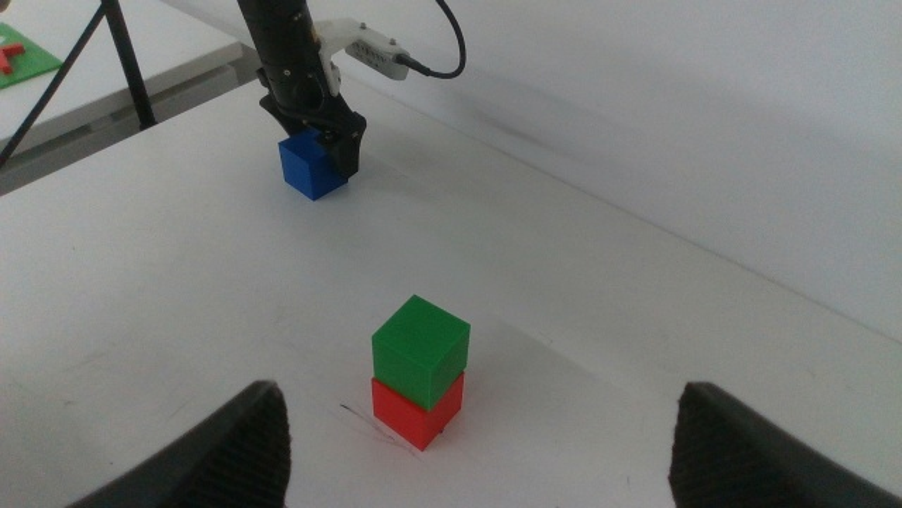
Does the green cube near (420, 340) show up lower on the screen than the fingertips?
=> No
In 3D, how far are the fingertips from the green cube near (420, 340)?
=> Approx. 316 mm
